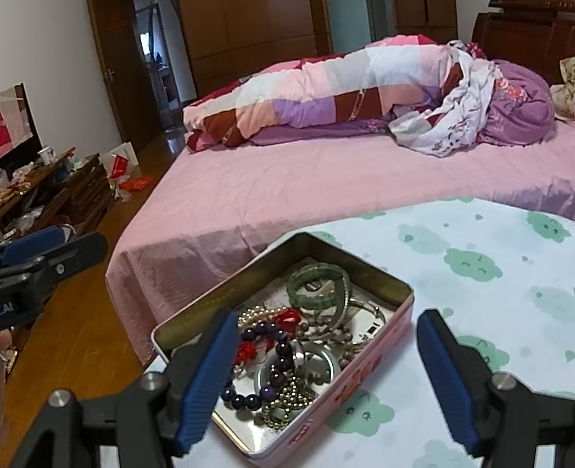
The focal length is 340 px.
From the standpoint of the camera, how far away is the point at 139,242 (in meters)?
0.819

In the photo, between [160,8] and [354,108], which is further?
[160,8]

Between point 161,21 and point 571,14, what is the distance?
4.262 meters

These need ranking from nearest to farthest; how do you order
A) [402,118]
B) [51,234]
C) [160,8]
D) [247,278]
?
1. [51,234]
2. [247,278]
3. [402,118]
4. [160,8]

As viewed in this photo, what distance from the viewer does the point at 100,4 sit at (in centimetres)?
241.4

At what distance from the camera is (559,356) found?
0.208 m

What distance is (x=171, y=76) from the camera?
391.4 cm

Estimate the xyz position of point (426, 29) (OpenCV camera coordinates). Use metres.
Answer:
(1.274, -1.942, 2.558)

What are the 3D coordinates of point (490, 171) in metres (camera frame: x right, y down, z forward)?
(0.540, -0.169, 0.771)

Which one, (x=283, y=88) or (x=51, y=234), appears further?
(x=283, y=88)

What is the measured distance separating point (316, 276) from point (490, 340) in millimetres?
190

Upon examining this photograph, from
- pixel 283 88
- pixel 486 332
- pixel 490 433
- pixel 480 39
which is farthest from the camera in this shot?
pixel 480 39

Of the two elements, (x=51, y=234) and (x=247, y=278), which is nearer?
(x=51, y=234)

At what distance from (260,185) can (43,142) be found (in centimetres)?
199.9

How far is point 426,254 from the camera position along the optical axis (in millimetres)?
356

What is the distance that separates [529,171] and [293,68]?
36.12 inches

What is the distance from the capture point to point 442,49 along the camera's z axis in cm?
93.7

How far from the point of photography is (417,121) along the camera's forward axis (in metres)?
0.929

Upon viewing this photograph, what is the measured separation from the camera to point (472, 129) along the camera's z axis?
877 mm

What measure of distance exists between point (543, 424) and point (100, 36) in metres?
3.694

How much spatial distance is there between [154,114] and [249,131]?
3065mm

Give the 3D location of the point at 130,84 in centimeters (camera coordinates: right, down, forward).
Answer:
(-175.2, -160.6, 313.9)

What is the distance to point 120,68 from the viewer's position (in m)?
2.913
